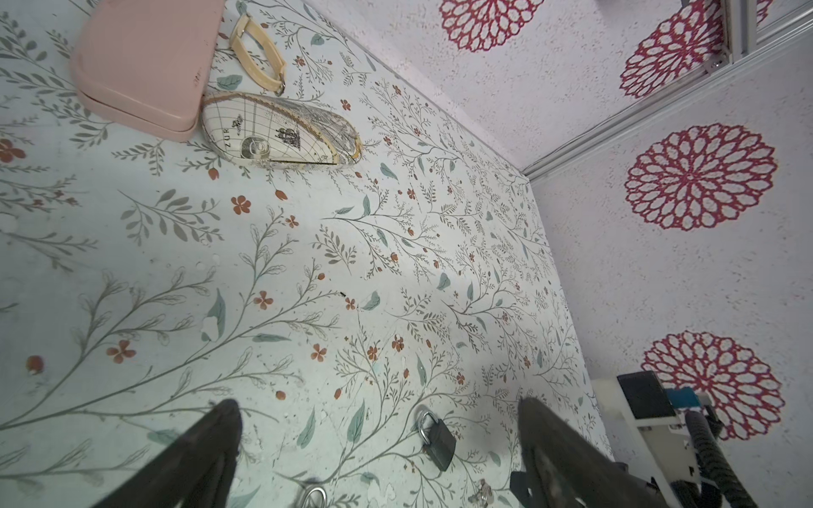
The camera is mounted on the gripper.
For a grab at the centre of this view, which way would the grab be too far relative to the pink case located at x=142, y=55, left or right?

right

If this photo were mirrored left to right, would the pink case located at x=142, y=55 end up on the right half?

yes

